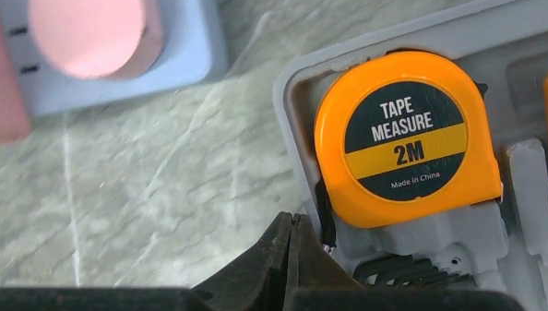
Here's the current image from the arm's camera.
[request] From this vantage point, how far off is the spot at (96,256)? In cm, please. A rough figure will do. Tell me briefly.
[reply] The spot at (96,256) sits 19 centimetres from the camera.
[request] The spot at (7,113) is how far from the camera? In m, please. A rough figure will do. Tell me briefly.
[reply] The range from the camera to the spot at (7,113) is 0.14 metres.
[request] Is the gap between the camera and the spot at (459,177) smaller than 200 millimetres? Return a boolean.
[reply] True
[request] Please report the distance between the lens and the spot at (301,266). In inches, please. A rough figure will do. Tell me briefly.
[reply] The spot at (301,266) appears at a camera distance of 4 inches.
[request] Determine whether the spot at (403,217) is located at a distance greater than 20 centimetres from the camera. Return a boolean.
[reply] False
